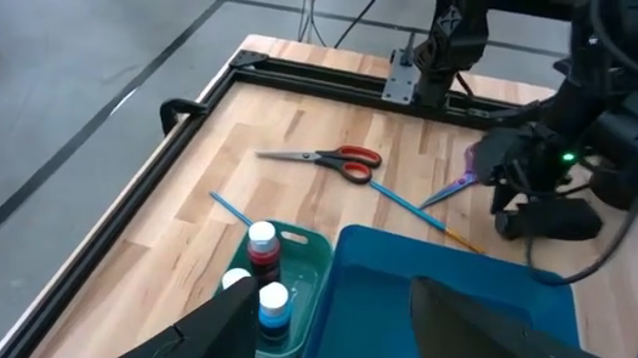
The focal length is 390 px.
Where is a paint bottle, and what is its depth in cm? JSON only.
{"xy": [263, 248], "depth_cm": 40.5}
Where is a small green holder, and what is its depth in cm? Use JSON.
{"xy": [306, 248], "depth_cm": 47.9}
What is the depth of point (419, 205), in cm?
56.8
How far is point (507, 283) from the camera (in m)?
0.450
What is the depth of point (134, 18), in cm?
271.8
